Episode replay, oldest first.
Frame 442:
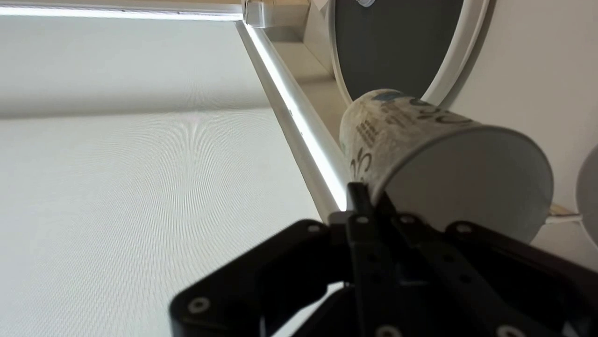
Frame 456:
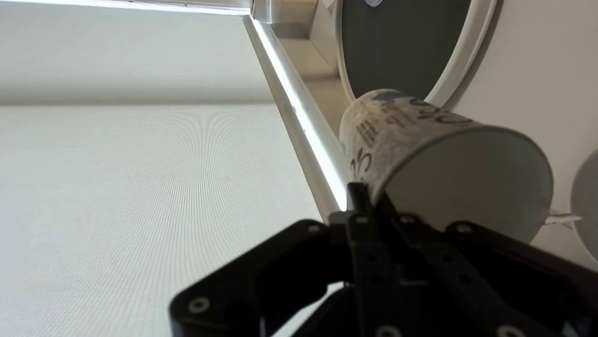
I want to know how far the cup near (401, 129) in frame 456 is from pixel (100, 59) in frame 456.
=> About 1.087 m.
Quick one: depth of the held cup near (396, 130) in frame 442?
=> About 0.163 m.
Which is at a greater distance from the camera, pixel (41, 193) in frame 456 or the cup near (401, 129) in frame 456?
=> Pixel (41, 193) in frame 456.
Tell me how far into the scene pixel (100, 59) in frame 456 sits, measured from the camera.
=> About 0.994 m.
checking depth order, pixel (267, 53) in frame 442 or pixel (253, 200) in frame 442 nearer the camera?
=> Pixel (253, 200) in frame 442.
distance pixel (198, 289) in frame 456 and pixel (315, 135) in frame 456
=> About 0.677 m.
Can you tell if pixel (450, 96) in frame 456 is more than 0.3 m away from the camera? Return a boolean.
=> True
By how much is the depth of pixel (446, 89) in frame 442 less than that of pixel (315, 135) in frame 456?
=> 0.295 m.
